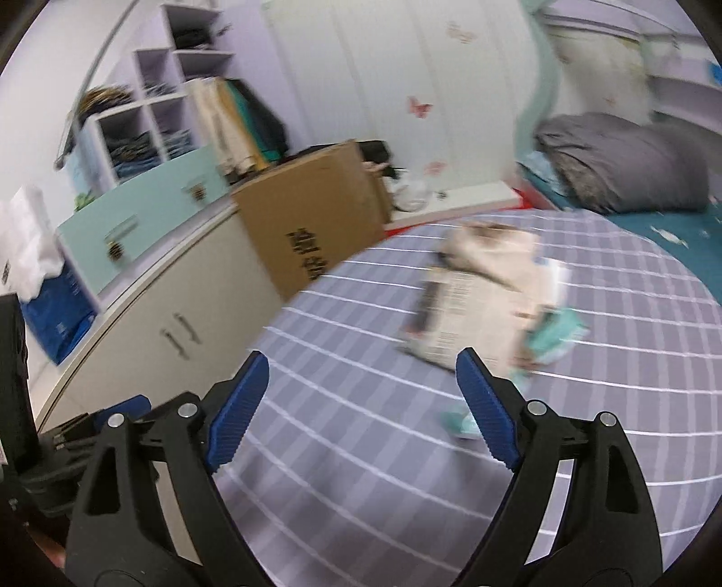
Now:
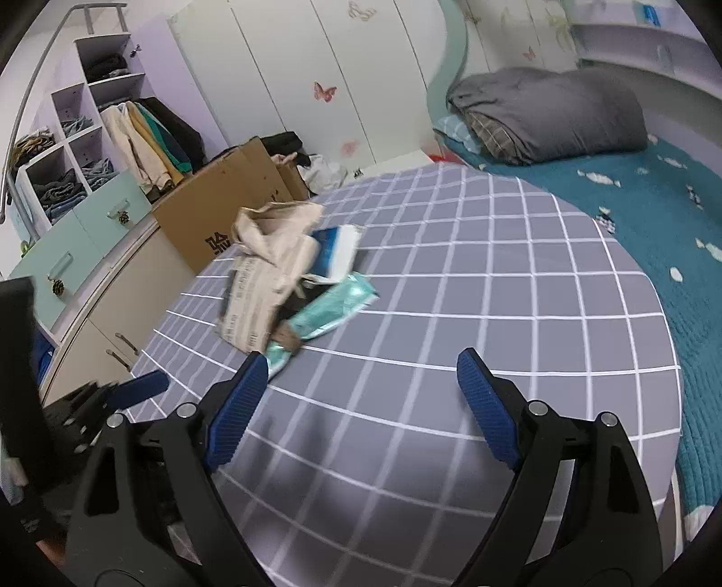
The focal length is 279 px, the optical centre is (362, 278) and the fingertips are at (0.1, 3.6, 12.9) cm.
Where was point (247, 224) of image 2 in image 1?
[466, 238]
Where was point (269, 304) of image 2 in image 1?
[513, 327]
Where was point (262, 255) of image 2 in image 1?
[489, 274]
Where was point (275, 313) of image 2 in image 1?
[521, 337]
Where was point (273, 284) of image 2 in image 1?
[515, 307]
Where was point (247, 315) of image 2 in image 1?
[475, 335]
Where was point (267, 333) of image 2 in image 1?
[513, 357]
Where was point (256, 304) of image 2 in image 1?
[491, 325]
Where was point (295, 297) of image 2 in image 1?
[538, 323]
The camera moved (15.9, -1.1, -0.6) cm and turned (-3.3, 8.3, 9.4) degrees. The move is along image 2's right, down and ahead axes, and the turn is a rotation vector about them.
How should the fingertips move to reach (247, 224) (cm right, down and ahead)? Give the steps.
In image 1: (466, 238)
Lens distortion: too large to triangulate
Depth ≈ 24.0 cm
Right of the camera ≈ -10.7 cm
Down from the camera ≈ -5.0 cm
From the fingertips = (right, down, depth) - fingertips = (-10.7, -5.0, 24.0) - (0.1, 3.6, 12.9) = (-10.8, -8.6, 11.1) cm
Is that point where the fingertips would close? no
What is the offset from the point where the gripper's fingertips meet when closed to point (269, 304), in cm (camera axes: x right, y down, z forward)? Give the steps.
In image 1: (513, 327)
Lens distortion: too large to triangulate
Depth ≈ 20.6 cm
Right of the camera ≈ -7.1 cm
Down from the camera ≈ 2.0 cm
From the fingertips = (right, down, depth) - fingertips = (-7.1, 2.0, 20.6) - (0.1, 3.6, 12.9) = (-7.2, -1.6, 7.7) cm
Is that point where the fingertips would close? no
